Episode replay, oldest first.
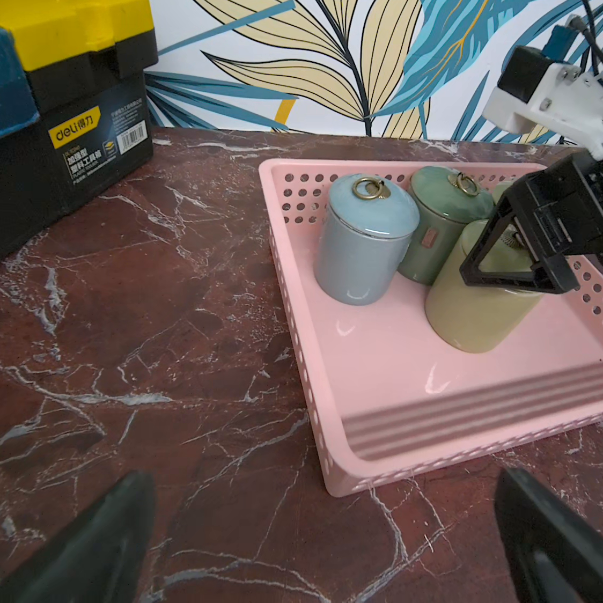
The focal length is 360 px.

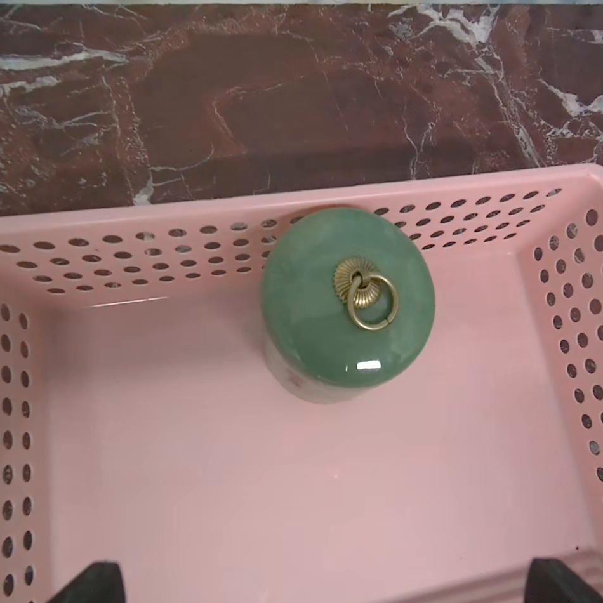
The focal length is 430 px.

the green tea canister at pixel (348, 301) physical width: 77 mm.
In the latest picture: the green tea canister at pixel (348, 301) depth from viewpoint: 178 mm.
